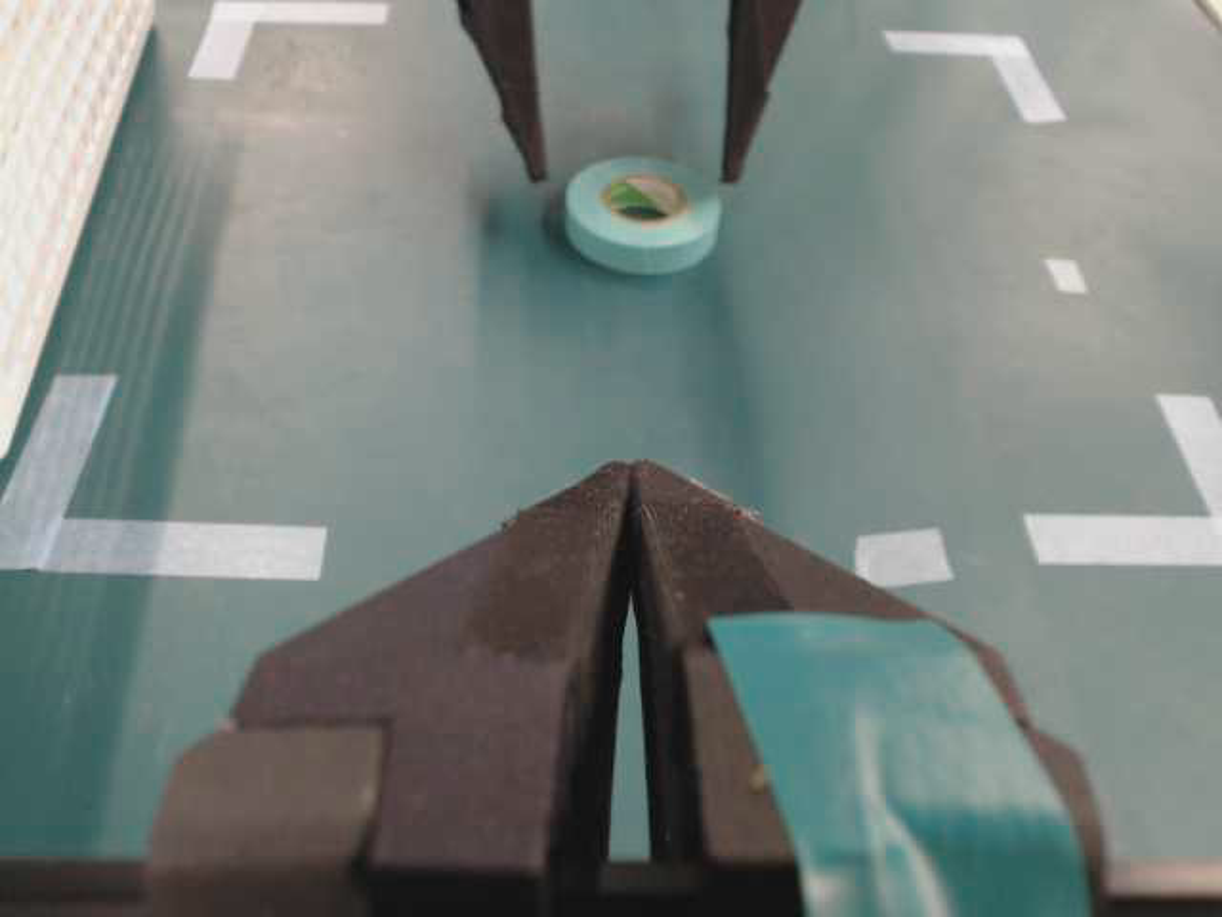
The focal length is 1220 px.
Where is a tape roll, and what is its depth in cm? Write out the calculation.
Pixel: (642, 214)
Endpoints: (566, 215), (720, 215)
Size in pixels = 720 - 566 = 154 px
Actual size ~ 5.4 cm
Depth = focal length * actual size / size in pixels = 1220 * 5.4 / 154 = 42.8 cm
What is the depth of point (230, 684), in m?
0.29
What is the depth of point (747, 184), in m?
0.46
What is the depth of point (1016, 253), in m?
0.44
